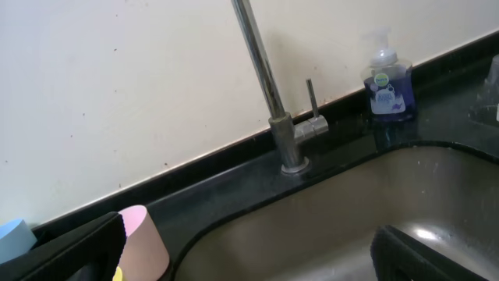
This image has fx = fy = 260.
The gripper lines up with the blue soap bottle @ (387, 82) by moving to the right.
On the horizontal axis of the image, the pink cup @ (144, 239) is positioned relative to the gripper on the left.
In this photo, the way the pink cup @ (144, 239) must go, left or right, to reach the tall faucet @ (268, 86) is right.
